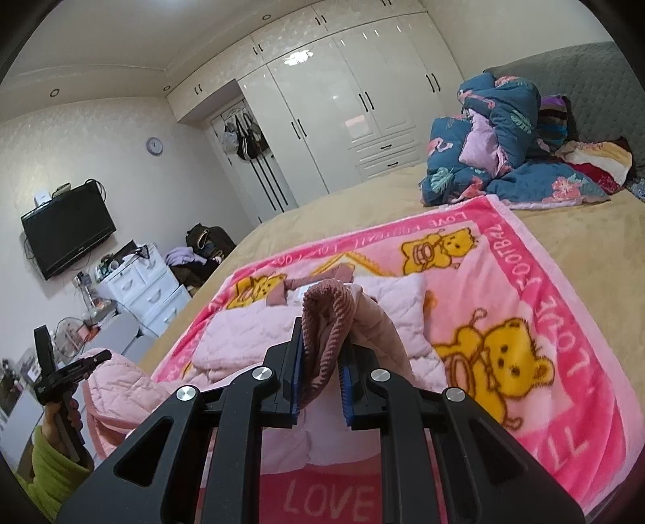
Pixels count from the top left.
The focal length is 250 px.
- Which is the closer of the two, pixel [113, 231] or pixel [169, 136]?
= pixel [113, 231]
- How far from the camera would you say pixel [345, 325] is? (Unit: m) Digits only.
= 0.09
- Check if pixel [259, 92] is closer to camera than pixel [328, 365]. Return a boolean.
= False
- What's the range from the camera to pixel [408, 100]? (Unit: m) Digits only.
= 2.08
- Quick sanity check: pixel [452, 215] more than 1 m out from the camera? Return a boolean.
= False
